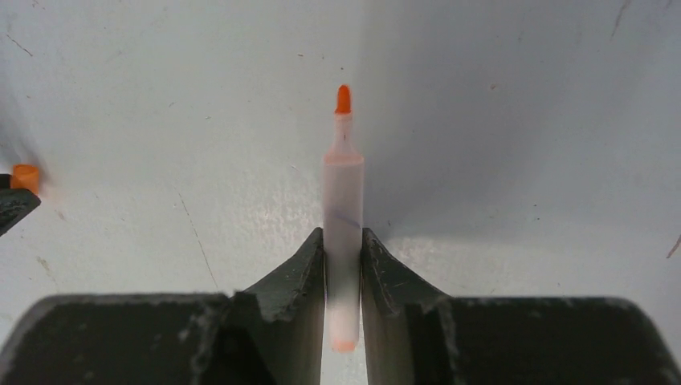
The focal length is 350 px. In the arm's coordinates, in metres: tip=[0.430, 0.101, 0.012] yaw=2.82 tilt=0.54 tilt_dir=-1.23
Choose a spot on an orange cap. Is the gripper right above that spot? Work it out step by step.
Orange cap: pixel (24, 180)
Where the gripper would land: (345, 229)
Gap right in the picture ≈ -0.193 m
Gap up in the picture ≈ 0.002 m
Picture right, in the arm's axes = (cos(yaw), sin(yaw)) = (cos(2.82), sin(2.82)) = (-0.949, 0.316)
Picture up, in the arm's axes = (-sin(yaw), cos(yaw)) = (-0.316, -0.949)
Move = gap right · picture right + gap up · picture up = -0.193 · (-0.949, 0.316) + 0.002 · (-0.316, -0.949) = (0.183, -0.063) m
Goal = tip + move = (0.430, 0.101) + (0.183, -0.063) = (0.613, 0.038) m
Distance to move = √(0.183² + (-0.063)²) = 0.194 m
Lined up (within 0.02 m)? 0.194 ≥ 0.02, so no
